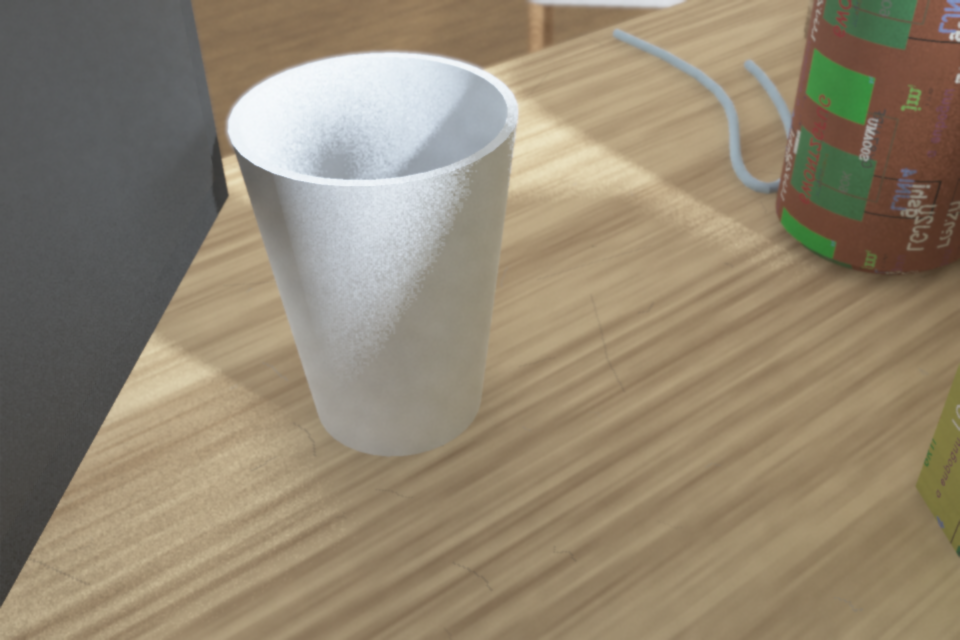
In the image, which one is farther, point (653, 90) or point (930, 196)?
point (653, 90)

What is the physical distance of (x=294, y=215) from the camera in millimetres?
273

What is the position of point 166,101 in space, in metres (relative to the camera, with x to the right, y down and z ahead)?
(-0.078, -0.055, 0.256)

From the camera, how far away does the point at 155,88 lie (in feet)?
0.817

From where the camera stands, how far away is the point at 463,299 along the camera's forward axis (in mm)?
301

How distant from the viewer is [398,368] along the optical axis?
308mm

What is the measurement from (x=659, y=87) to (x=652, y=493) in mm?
294

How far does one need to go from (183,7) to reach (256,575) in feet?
0.526

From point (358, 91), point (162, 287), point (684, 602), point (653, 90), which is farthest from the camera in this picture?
point (653, 90)

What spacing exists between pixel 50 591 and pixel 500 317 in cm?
18.3

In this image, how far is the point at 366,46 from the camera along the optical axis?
2782 mm

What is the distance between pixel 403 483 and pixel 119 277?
127 mm

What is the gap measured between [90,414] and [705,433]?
0.201 meters

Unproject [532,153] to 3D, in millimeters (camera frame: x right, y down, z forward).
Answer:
(25, -81, 496)

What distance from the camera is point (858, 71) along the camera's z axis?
0.367 m

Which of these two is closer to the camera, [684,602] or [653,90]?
[684,602]

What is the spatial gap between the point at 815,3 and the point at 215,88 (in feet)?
7.847

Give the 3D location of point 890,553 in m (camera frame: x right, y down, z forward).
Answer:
(0.121, 0.069, 0.303)

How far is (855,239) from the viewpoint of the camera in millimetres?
401

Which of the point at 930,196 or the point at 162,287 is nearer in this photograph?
the point at 162,287

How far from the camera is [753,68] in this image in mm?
558

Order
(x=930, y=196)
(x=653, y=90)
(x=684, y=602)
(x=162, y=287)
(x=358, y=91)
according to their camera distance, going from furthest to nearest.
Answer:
(x=653, y=90) > (x=930, y=196) > (x=358, y=91) > (x=684, y=602) > (x=162, y=287)

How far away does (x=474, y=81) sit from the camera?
313 mm
